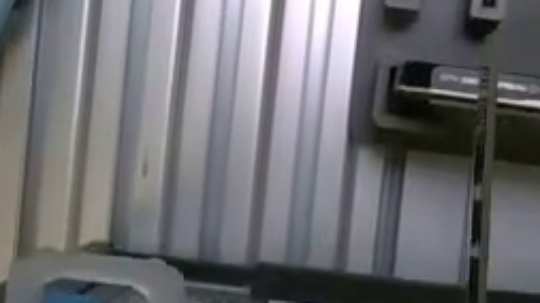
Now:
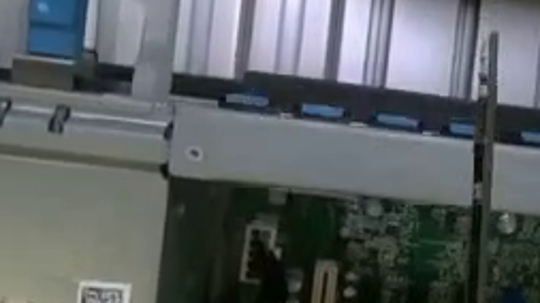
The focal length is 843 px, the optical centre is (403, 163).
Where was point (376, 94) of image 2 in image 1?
[385, 283]
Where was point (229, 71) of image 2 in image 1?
[242, 251]
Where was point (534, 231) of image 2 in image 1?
out of view
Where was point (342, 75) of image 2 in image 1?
[352, 256]
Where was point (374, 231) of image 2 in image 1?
out of view
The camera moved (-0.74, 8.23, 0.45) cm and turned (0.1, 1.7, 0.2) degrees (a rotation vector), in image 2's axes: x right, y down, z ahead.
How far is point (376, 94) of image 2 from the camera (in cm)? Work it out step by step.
Same point in image 1: (385, 283)
Lens distortion: small
With the camera's turn undone = (385, 283) rotated by (-0.1, -1.7, -0.2) degrees = (360, 285)
Shift in y = 285 - 94 = 191 px
Pixels from centre = 285 - 163 = 122 px
Depth = (focal length × move down - pixels from centre × move ahead) / shift = (843 × 8.23 - 122 × 0.45) / 191 = (6937.89 - 54.9) / 191 = 6882.99 / 191 = 36.0 cm
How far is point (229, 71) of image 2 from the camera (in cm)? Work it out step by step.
Same point in image 1: (242, 251)
Lens distortion: small
With the camera's turn undone = (242, 251) rotated by (-0.1, -1.7, -0.2) degrees = (216, 254)
Shift in y = 254 - 71 = 183 px
Pixels from centre = 254 - 163 = 91 px
Depth = (focal length × move down - pixels from centre × move ahead) / shift = (843 × 8.23 - 91 × 0.45) / 183 = (6937.89 - 40.95) / 183 = 6896.94 / 183 = 37.7 cm
